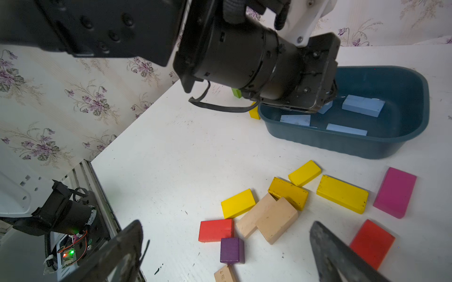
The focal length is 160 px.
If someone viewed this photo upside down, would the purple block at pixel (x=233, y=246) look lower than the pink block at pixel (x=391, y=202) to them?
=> No
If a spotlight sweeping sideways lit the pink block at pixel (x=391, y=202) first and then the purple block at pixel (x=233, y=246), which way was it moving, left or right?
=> Left
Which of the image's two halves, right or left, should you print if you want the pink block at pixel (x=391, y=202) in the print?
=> Right
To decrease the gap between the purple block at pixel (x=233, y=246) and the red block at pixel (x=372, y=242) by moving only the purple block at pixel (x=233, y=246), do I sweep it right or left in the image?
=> Right
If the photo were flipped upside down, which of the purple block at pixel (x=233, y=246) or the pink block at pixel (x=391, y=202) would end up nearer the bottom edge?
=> The pink block
